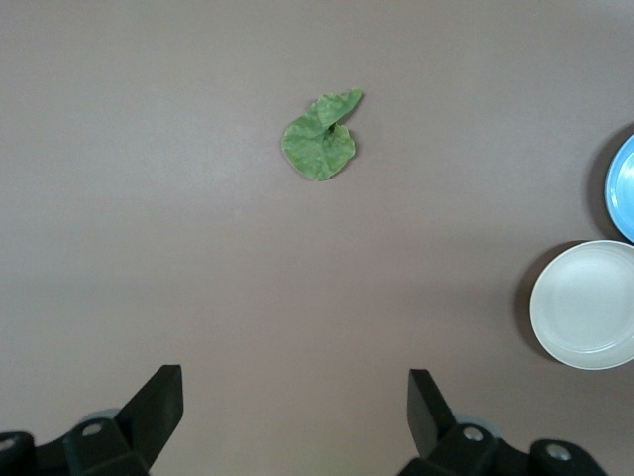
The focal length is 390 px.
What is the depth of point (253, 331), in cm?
62.4
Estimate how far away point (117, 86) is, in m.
0.583
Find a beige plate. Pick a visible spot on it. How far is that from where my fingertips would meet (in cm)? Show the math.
Where the fingertips would meet: pixel (296, 387), depth ≈ 16.4 cm
Beige plate: pixel (585, 305), depth ≈ 58.0 cm
Ahead = object depth − fingertip depth = 58.0 − 16.4 = 41.6 cm
Right of the fingertips ≈ 41.6 cm
Down from the fingertips ≈ 3.5 cm
Straight-line distance = √(ahead² + right² + down²) = √(41.6² + 41.6² + 3.5²) = 58.9 cm
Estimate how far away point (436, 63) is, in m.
0.556
